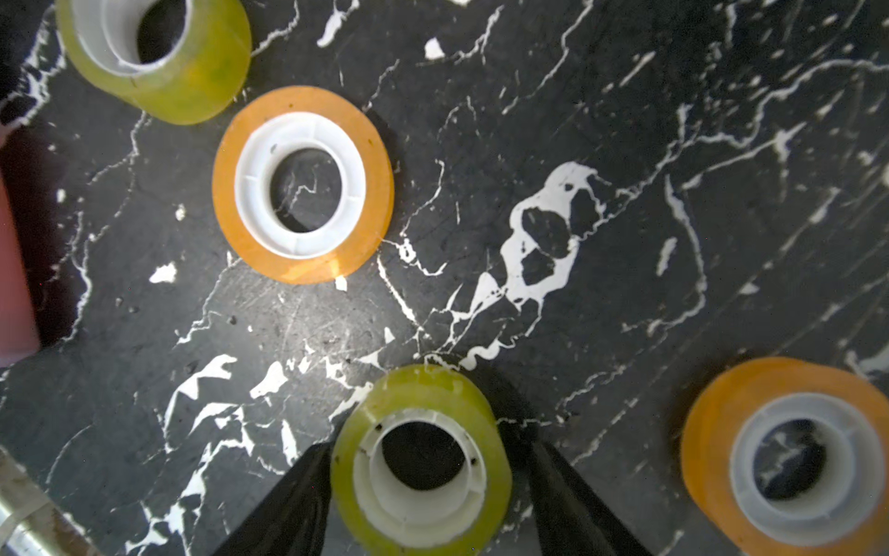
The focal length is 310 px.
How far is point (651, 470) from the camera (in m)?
0.10
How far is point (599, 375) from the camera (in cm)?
9.6
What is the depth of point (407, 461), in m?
0.10
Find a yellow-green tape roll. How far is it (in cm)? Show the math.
Location: (399, 520)
Edge pixels: (331, 460), (507, 460)
Span in the image = 507 − 331 = 176 px
Actual span ≈ 4.7 cm
Distance = focal length × actual span ÷ span in the image = 310 × 4.7 ÷ 176 = 8.3 cm
